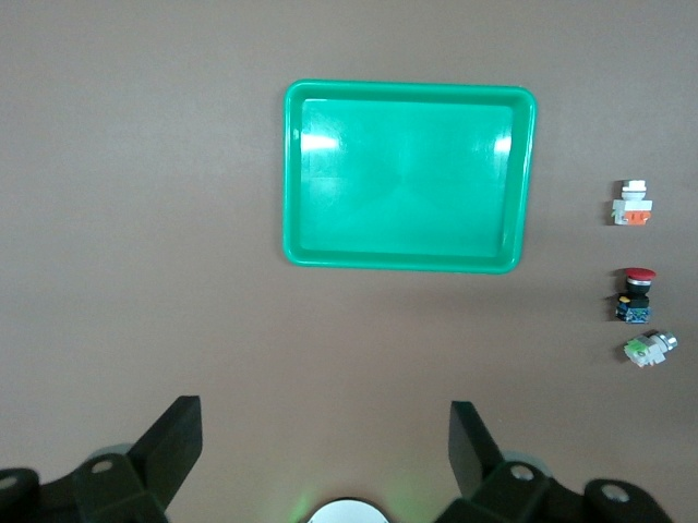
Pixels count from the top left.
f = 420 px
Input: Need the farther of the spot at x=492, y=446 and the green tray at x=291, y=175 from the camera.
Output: That's the green tray at x=291, y=175.
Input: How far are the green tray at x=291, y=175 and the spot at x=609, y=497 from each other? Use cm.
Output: Close to 54.5 cm.
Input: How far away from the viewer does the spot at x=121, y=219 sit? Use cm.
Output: 62.1 cm, roughly.
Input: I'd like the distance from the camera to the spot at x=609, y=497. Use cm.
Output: The spot at x=609, y=497 sits about 9.4 cm away.
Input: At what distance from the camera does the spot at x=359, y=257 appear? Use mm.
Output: Roughly 615 mm.
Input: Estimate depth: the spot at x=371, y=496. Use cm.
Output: It's roughly 71.0 cm from the lens.
